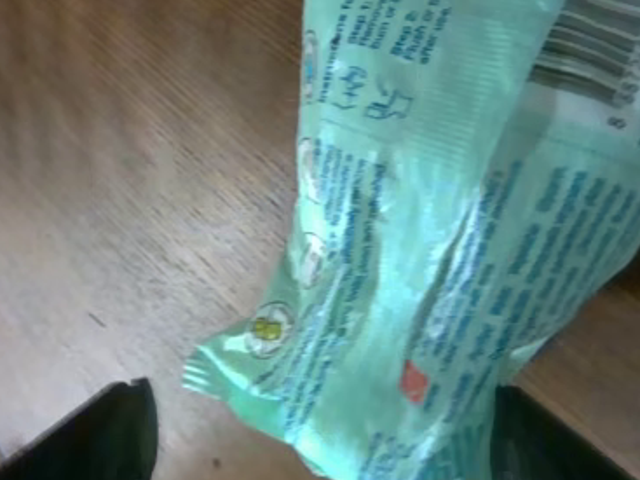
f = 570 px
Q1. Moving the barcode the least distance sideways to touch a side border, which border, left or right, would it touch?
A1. right

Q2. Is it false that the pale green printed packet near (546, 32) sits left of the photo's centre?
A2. yes

